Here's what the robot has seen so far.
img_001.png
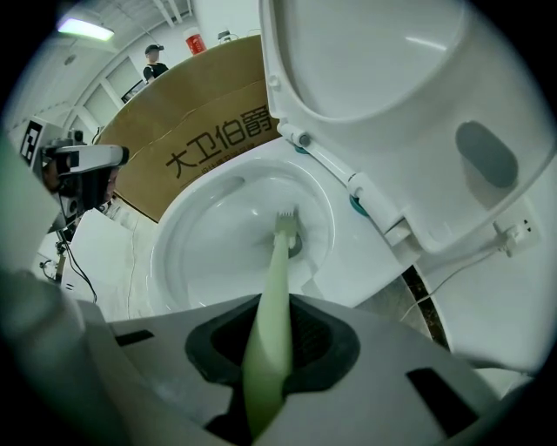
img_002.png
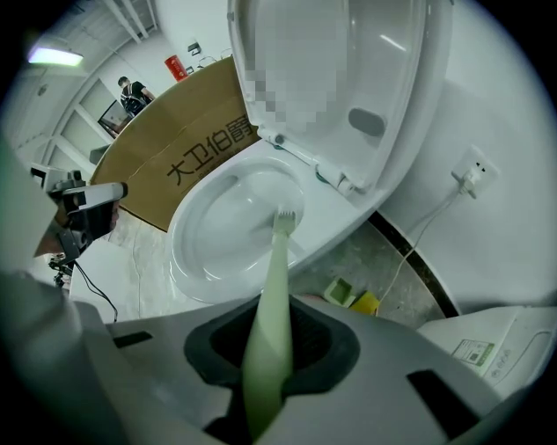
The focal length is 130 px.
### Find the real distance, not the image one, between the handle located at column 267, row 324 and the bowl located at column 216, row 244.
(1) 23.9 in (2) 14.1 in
(2)

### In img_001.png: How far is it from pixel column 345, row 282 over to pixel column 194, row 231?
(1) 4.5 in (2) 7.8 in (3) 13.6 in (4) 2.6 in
(3)

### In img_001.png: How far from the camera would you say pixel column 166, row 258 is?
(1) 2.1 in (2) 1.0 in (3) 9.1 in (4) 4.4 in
(3)

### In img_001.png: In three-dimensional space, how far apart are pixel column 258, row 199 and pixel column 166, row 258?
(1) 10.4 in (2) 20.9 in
(1)

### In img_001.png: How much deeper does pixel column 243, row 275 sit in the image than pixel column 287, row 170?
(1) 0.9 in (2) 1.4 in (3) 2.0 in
(3)

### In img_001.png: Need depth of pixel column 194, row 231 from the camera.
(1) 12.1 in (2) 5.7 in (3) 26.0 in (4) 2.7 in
(1)

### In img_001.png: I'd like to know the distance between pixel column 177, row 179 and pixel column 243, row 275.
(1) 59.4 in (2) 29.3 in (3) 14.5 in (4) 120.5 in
(3)

